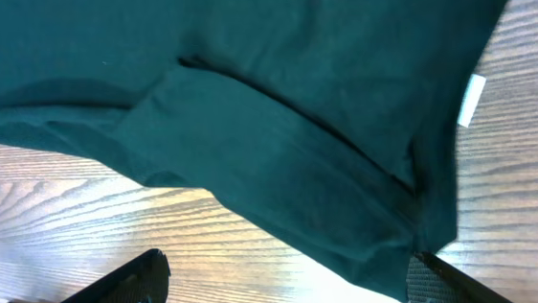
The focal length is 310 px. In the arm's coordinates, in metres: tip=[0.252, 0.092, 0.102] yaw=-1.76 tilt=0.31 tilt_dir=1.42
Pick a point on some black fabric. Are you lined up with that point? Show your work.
Black fabric: at (265, 92)
Going straight down, the gripper lands at: (342, 140)
Gap right in the picture ≈ -0.049 m
Gap up in the picture ≈ 0.024 m
Picture right, in the arm's axes = (cos(yaw), sin(yaw)) = (cos(-1.76), sin(-1.76)) = (-0.188, -0.982)
Picture up, in the arm's axes = (-sin(yaw), cos(yaw)) = (0.982, -0.188)
Move = gap right × picture right + gap up × picture up = -0.049 × (-0.188, -0.982) + 0.024 × (0.982, -0.188) = (0.033, 0.044) m
New position = tip + move = (0.252, 0.092) + (0.033, 0.044) = (0.285, 0.136) m
Distance to move = √(0.033² + 0.044²) = 0.055 m
Lined up (within 0.02 m)? 0.055 ≥ 0.02, so no
